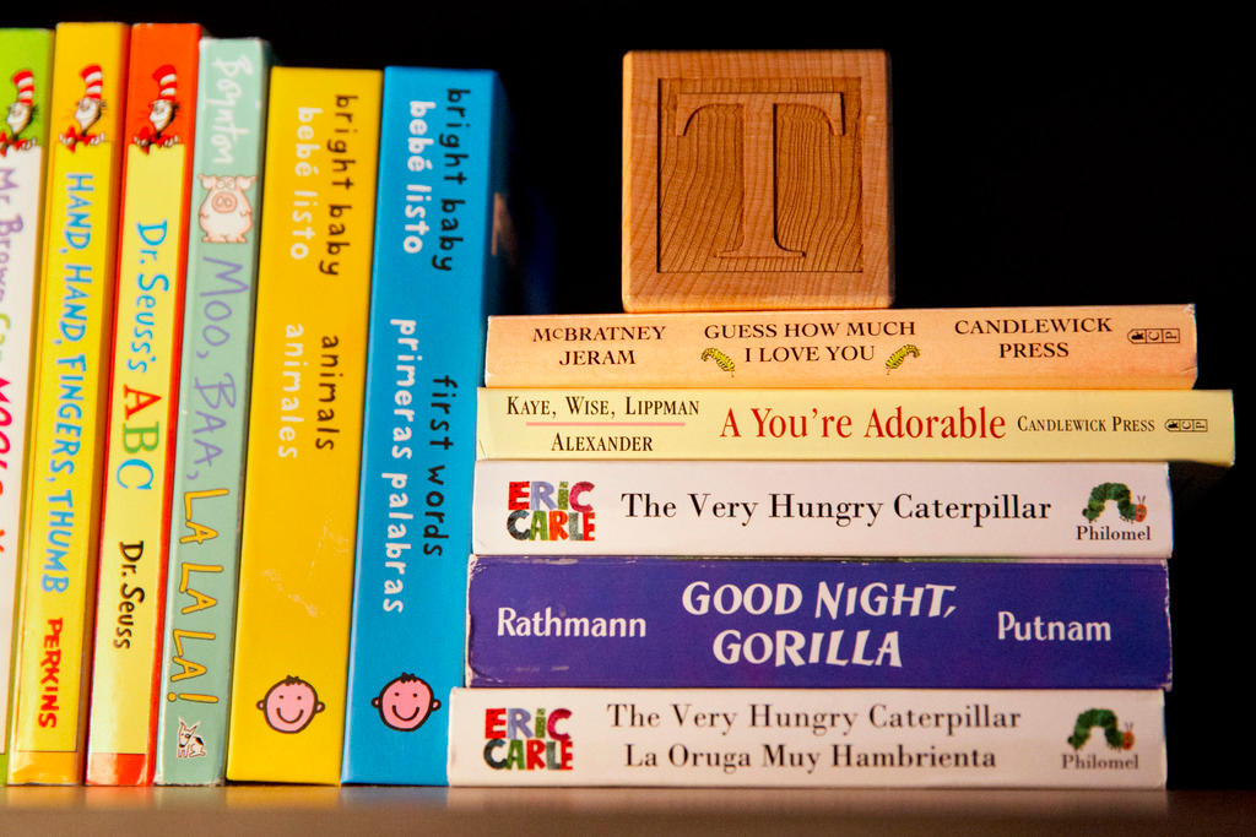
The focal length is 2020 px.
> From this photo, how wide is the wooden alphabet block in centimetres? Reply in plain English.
The width of the wooden alphabet block is 5.0 cm.
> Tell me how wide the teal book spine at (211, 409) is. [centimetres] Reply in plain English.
Edge to edge, the teal book spine at (211, 409) spans 1.2 cm.
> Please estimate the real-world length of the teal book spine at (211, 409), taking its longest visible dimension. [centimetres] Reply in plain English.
The longest measurement of the teal book spine at (211, 409) is around 13.6 cm.
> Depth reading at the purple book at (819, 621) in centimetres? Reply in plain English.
Relative to the camera, the purple book at (819, 621) sits at a depth of 35.6 cm.
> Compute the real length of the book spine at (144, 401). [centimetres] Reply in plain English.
At full length, the book spine at (144, 401) measures close to 14.0 cm.
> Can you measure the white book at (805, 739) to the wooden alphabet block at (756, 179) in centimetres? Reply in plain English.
The white book at (805, 739) and the wooden alphabet block at (756, 179) sit about 10.6 cm from each other.
